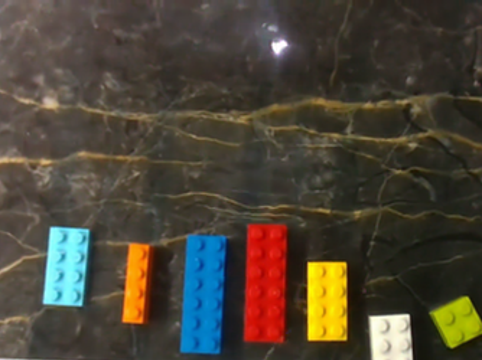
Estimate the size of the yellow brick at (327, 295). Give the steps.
Real size ≈ 3.2 cm
Opposite edges: (327, 262), (327, 340)
Size in pixels = 340 - 262 = 78 px
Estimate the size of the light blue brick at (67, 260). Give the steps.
Real size ≈ 3.2 cm
Opposite edges: (63, 304), (70, 228)
Size in pixels = sqrt((70 - 63)^2 + (304 - 228)^2) = 76 px
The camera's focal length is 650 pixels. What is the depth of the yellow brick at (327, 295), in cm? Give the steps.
Distance = focal length * real size / size in pixels = 650 * 3.2 / 78 = 26.7 cm
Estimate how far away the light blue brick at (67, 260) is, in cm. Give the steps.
Distance = focal length * real size / size in pixels = 650 * 3.2 / 76 = 27.4 cm
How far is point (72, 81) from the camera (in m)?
0.28
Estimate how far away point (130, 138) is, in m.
0.28
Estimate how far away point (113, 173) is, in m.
0.28
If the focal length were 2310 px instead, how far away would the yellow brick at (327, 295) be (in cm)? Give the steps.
Distance = focal length * real size / size in pixels = 2310 * 3.2 / 78 = 94.8 cm
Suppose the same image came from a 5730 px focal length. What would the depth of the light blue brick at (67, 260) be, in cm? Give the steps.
Distance = focal length * real size / size in pixels = 5730 * 3.2 / 76 = 241.3 cm
